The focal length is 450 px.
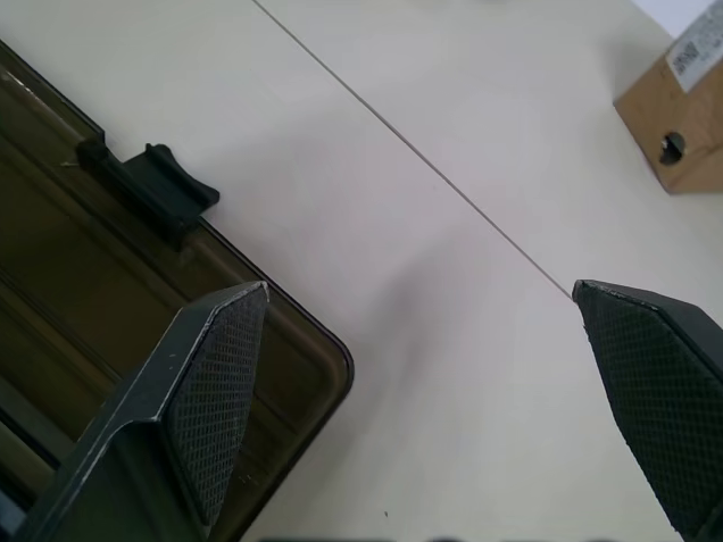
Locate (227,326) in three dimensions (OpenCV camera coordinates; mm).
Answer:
(-23, 10, 78)

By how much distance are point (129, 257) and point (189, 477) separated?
120mm

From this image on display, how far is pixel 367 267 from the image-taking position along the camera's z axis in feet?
0.670

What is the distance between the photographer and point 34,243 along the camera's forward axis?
0.150 m

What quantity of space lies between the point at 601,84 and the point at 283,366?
1.221 feet

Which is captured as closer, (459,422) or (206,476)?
(206,476)

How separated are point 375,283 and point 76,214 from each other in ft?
0.394

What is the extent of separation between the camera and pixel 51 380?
133 millimetres

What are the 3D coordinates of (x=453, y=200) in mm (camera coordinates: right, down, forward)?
(51, -40, 252)

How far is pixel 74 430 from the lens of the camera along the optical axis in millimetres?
129

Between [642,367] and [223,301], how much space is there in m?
0.074

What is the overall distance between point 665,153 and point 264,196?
294 millimetres

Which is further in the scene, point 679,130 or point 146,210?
point 679,130

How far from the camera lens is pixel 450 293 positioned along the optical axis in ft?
0.710

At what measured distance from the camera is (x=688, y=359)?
0.066 meters

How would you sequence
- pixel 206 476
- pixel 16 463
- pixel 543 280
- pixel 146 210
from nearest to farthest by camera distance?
pixel 206 476 < pixel 16 463 < pixel 146 210 < pixel 543 280

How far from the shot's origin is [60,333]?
0.140m

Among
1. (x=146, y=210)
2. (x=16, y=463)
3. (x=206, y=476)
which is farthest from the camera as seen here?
(x=146, y=210)

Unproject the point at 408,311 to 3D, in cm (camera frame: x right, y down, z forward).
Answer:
(2.1, 1.8, 20.1)

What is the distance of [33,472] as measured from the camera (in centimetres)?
12.0

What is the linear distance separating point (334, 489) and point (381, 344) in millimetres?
59

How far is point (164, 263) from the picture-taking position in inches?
6.44

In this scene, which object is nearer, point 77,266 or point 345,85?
point 77,266
